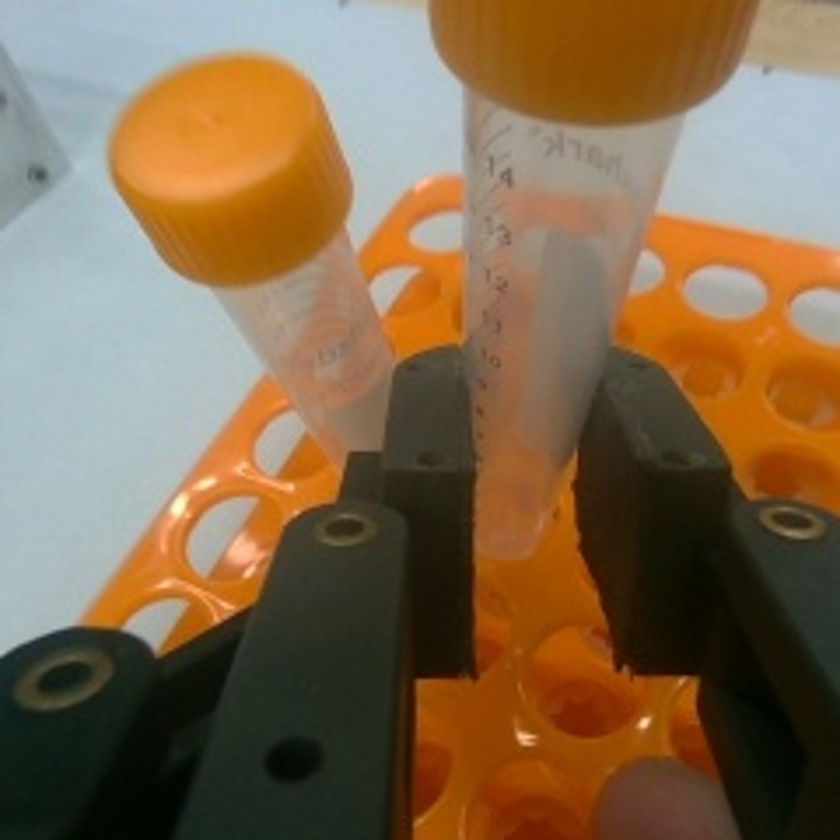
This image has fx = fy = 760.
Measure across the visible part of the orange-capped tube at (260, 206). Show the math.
True size ≈ 3.9 cm
Opposite edges: (173, 75), (387, 396)
Apparent size = √((387 − 173)² + (396 − 75)²) = 386 px
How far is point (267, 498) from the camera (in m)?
0.14
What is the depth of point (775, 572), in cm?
6.7
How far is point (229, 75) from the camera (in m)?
0.07
